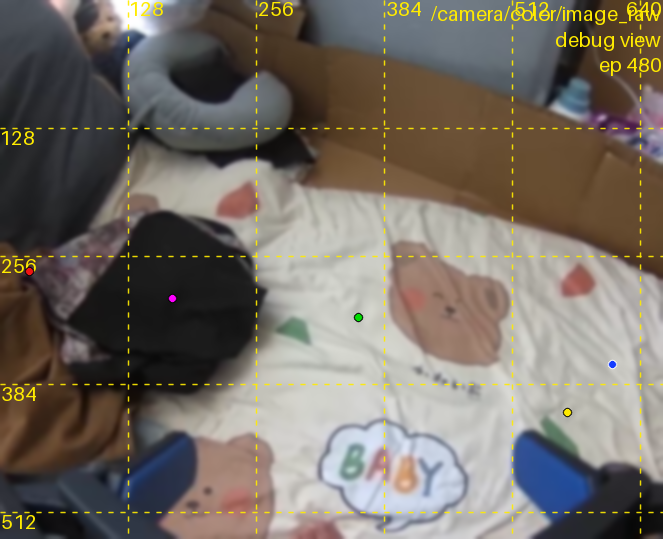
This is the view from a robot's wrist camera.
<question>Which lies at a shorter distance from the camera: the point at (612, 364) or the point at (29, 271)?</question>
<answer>point at (29, 271)</answer>
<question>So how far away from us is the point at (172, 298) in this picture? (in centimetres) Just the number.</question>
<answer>59.9</answer>
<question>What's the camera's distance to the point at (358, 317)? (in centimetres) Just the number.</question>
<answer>67.3</answer>
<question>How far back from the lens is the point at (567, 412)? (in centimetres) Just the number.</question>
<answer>59.0</answer>
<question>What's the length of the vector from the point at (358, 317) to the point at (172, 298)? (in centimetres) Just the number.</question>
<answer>25.1</answer>
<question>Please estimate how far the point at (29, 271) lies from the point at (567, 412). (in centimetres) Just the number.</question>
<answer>73.4</answer>
